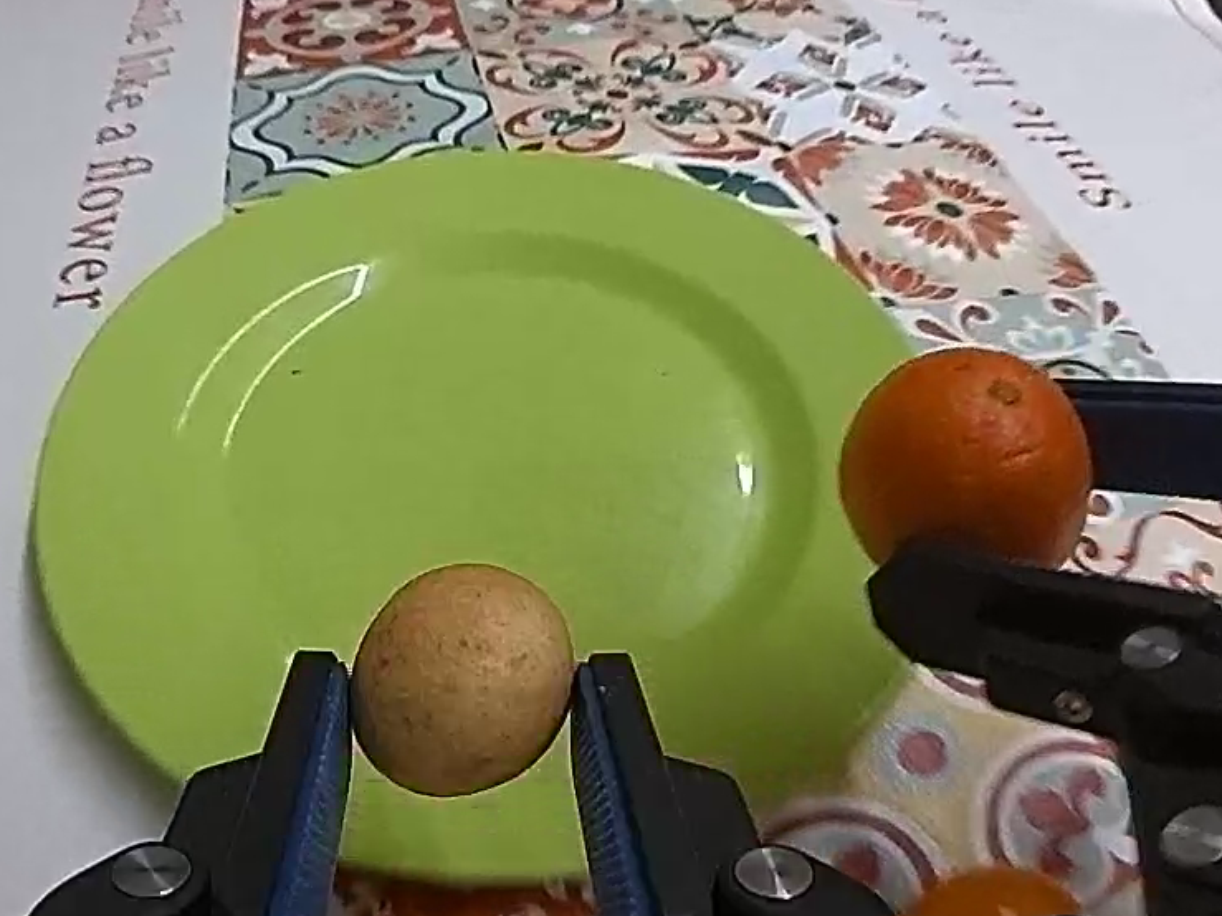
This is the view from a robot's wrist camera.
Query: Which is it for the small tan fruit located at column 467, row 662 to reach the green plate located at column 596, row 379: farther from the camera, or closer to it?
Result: Farther
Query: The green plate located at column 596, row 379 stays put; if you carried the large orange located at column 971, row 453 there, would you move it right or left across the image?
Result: Left
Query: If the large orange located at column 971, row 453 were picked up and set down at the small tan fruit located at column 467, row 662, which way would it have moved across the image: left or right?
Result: Left
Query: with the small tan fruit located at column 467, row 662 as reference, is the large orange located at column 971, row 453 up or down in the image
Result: Up
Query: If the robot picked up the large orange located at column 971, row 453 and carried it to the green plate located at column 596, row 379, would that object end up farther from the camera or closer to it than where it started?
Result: Farther
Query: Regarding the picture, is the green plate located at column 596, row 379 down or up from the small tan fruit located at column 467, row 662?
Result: Up
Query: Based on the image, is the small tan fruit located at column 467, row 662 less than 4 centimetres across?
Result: Yes
